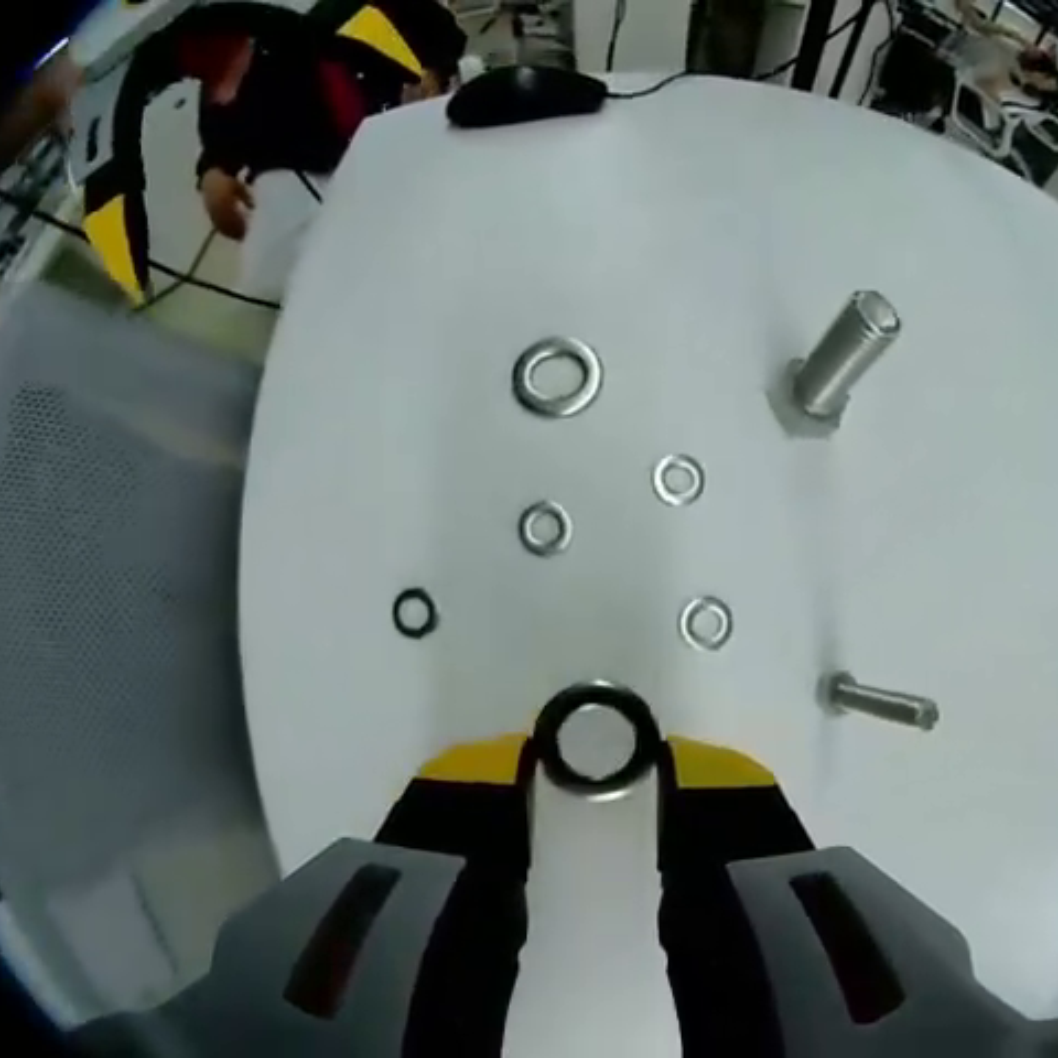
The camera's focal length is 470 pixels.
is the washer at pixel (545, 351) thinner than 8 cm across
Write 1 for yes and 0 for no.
1
